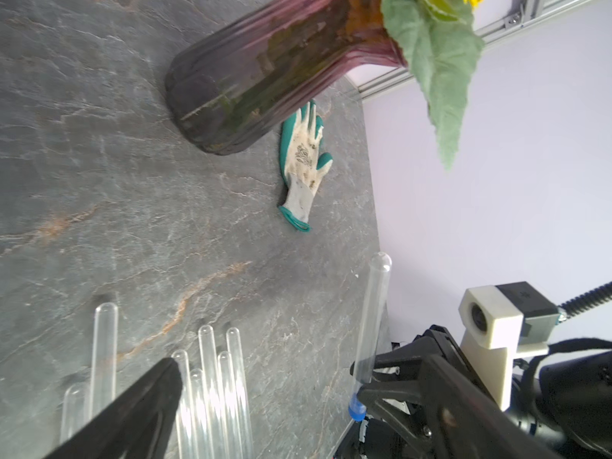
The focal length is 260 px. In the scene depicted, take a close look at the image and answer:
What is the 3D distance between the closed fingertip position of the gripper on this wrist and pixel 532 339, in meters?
0.169

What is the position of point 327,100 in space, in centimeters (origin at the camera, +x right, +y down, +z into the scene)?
(4.5, -26.1, 55.6)

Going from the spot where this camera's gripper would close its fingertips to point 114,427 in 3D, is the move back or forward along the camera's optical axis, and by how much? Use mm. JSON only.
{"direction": "back", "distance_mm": 33}

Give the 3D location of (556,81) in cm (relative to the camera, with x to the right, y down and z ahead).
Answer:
(54.2, -30.1, 58.1)

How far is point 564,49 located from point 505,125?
0.164 metres

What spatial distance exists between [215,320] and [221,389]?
6.4cm

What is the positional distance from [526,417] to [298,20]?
31.8 centimetres

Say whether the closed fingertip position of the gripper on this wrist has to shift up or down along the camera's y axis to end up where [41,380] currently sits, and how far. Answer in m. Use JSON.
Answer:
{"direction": "down", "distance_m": 0.039}

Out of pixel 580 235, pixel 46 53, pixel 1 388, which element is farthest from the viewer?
pixel 580 235

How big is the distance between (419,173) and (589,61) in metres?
0.369

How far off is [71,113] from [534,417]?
405 mm

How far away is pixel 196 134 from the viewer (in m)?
0.243

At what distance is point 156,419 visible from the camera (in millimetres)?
81

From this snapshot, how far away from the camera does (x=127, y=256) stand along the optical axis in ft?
0.663

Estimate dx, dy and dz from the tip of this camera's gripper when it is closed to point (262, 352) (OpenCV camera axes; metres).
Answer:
(-0.049, 0.092, 0.219)

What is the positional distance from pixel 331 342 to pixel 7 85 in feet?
1.525

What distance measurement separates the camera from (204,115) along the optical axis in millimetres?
231

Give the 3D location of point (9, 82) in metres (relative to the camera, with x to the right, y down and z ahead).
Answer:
(-0.191, -0.088, 0.155)

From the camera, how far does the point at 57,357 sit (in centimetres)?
16.1

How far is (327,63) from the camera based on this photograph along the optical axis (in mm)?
189

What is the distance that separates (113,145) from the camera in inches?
7.92

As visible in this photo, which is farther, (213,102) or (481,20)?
(481,20)

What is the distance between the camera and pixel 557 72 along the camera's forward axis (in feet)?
1.902

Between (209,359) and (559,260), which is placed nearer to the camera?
(209,359)

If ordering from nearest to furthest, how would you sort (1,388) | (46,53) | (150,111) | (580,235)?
(1,388)
(46,53)
(150,111)
(580,235)

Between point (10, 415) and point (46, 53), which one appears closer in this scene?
point (10, 415)

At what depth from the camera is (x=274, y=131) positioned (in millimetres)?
386
